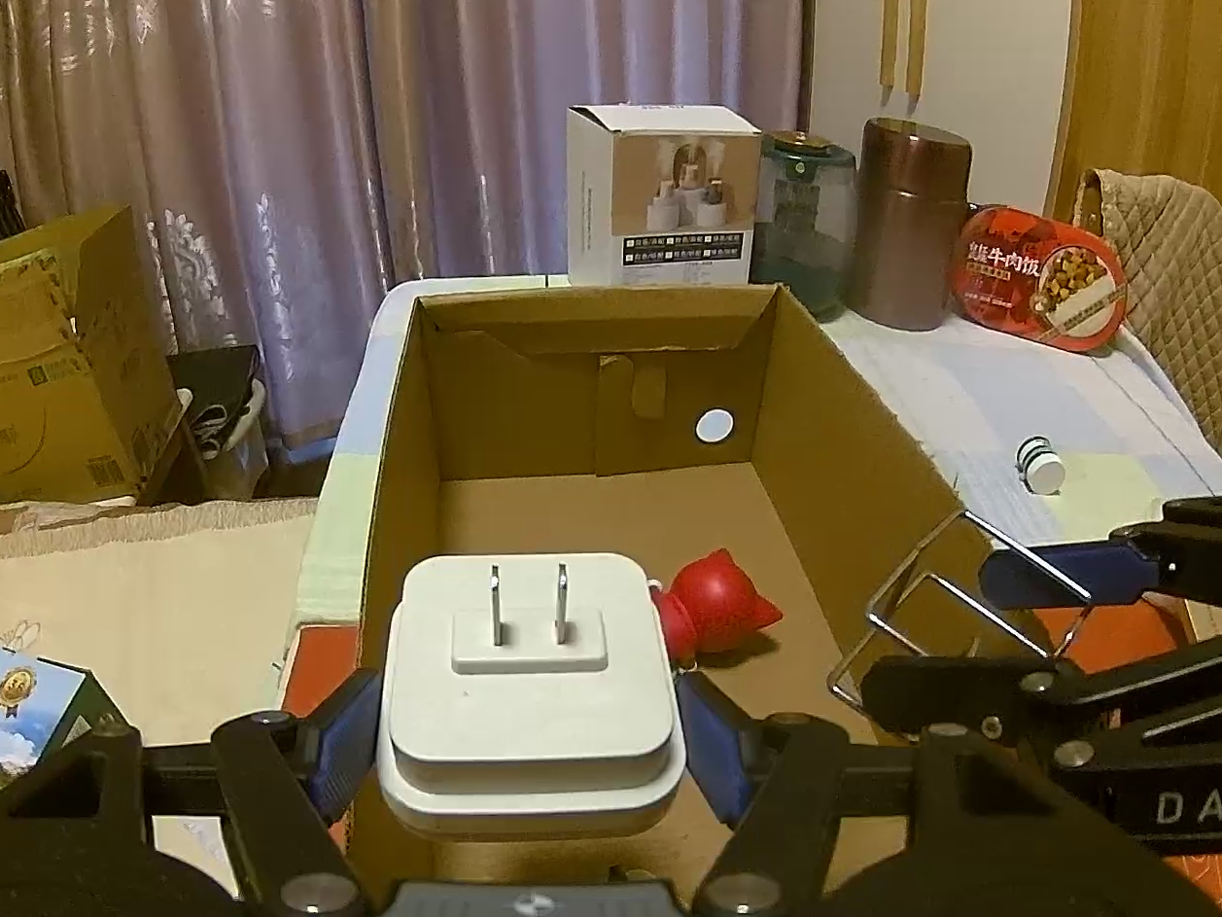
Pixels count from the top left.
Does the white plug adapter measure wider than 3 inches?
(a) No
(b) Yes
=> (a)
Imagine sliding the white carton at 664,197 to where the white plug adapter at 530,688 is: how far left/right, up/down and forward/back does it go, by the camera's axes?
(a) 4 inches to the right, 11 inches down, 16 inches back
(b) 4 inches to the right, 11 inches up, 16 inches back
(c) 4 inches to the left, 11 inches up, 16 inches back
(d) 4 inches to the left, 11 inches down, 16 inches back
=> (d)
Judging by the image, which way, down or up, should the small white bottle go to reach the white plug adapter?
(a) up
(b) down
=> (b)
